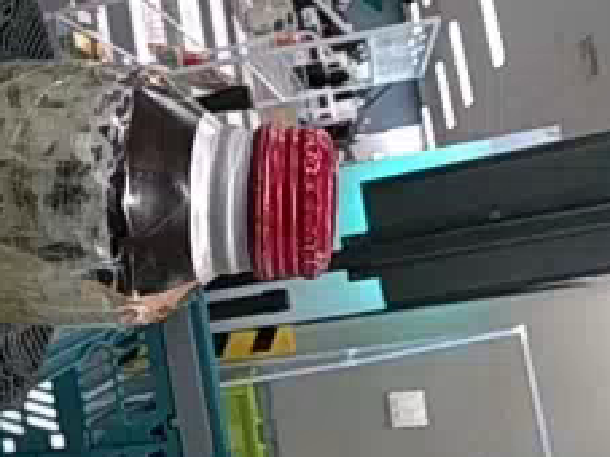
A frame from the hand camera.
Which one is farther, camera-wise: the spot at pixel (404, 235) or the spot at pixel (554, 420)? The spot at pixel (554, 420).
depth check: the spot at pixel (439, 356) vs the spot at pixel (525, 283), which is farther The spot at pixel (439, 356).
Can you tell if the spot at pixel (565, 270) is closer to the camera than the spot at pixel (533, 313)? (yes/no) Yes.
The spot at pixel (458, 428): more than 1 m from the lens or not? (yes/no) Yes.
